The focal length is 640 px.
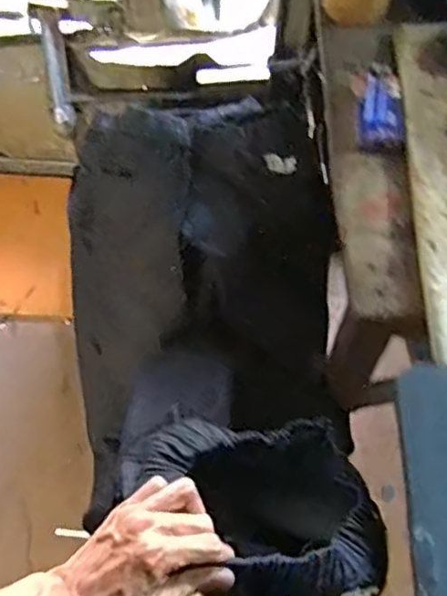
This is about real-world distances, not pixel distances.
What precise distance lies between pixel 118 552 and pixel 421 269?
392mm

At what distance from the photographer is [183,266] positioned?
97.2 cm

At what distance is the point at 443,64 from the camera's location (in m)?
0.744

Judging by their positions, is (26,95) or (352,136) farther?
(26,95)

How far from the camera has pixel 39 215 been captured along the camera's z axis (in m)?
1.582

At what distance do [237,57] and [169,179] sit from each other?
469 millimetres

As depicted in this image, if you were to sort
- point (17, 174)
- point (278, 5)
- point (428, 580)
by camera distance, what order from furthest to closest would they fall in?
point (17, 174) → point (278, 5) → point (428, 580)

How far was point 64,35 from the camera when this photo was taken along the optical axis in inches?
49.89

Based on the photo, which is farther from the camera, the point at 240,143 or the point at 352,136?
the point at 240,143

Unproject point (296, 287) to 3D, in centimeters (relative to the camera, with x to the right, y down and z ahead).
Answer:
(10.7, -1.6, 93.0)

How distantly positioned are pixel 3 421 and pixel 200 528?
1088mm

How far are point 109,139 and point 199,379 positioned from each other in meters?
0.416

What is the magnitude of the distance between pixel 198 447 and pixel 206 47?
944 mm

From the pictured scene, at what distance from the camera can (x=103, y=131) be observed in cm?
106.3

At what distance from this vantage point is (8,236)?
1579 mm

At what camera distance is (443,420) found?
23.40 inches

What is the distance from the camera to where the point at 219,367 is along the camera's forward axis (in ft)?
3.099

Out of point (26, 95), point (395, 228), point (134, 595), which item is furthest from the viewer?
point (26, 95)

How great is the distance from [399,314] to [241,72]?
0.833m

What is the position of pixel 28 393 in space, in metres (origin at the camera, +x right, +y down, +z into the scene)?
(-0.442, 0.217, 1.499)

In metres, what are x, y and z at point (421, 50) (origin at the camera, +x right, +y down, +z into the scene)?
(0.238, -0.298, 0.747)

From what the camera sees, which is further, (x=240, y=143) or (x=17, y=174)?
(x=17, y=174)

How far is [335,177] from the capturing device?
72.5 centimetres
